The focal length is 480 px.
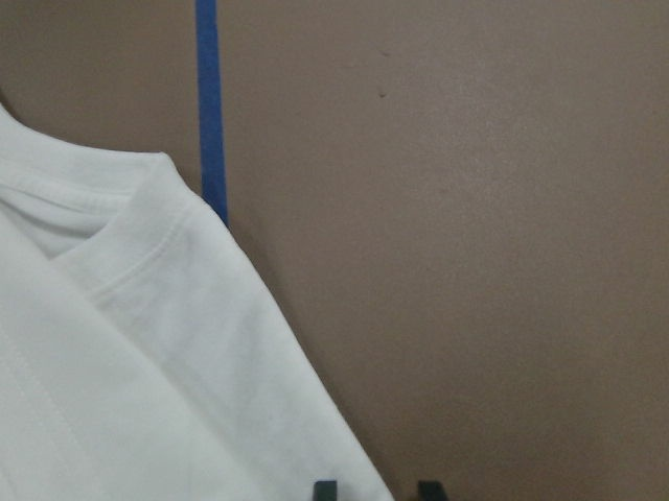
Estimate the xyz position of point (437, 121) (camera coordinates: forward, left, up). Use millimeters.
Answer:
(199, -42, 53)

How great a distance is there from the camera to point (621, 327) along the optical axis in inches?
6.57

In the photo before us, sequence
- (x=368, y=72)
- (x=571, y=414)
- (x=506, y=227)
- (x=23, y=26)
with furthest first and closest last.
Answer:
1. (x=23, y=26)
2. (x=368, y=72)
3. (x=506, y=227)
4. (x=571, y=414)

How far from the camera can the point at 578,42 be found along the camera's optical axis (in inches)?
8.16

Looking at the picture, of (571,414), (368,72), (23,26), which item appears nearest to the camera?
(571,414)

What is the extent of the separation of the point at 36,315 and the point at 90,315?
0.021m

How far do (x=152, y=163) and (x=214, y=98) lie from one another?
4.1cm

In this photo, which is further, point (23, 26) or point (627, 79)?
point (23, 26)

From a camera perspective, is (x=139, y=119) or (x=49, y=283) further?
(x=139, y=119)

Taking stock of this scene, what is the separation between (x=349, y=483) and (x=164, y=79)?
0.183 metres

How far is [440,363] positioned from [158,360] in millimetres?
101

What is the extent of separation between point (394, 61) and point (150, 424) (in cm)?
17.4

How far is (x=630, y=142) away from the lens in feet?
0.624

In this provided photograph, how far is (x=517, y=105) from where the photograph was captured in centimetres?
19.9

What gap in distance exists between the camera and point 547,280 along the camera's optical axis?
0.174 metres

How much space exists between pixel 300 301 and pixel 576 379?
0.098 m

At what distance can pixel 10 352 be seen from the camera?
178mm

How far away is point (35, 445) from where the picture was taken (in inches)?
6.56

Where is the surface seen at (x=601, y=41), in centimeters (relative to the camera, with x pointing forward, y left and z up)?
(20.7, -11.4, 8.9)

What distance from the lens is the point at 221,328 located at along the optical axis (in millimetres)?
176

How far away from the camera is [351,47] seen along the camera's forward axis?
0.705ft

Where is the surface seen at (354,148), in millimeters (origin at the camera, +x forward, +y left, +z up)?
(198, -8, 41)

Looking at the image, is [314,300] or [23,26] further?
[23,26]
